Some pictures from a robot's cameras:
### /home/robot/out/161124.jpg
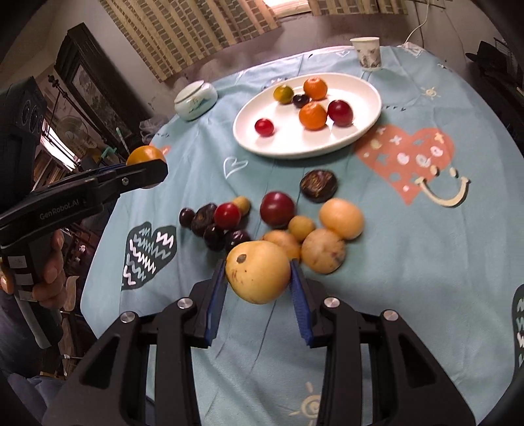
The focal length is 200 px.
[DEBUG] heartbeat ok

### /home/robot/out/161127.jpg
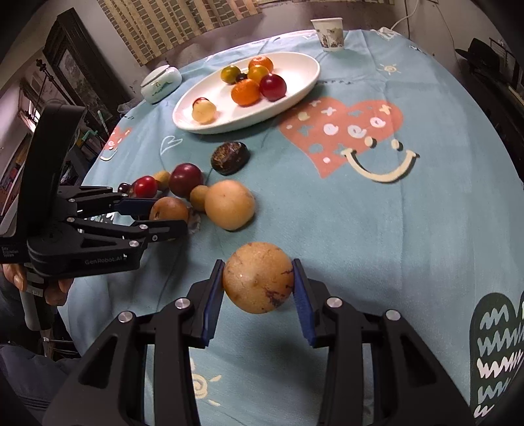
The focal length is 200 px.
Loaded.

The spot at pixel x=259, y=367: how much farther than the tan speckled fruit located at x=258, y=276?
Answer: 0.022 m.
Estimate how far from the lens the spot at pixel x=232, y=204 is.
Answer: 0.163 m.
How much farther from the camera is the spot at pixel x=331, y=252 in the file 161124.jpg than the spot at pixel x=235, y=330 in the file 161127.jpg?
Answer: 0.025 m.
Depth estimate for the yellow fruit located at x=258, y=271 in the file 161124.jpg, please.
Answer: 0.098 m.
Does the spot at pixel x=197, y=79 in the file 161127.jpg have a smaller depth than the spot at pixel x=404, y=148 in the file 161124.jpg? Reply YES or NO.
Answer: NO.
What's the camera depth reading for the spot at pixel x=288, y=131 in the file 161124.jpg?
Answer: 0.303 m.
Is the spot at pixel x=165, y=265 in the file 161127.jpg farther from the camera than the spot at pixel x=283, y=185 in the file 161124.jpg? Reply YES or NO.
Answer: NO.
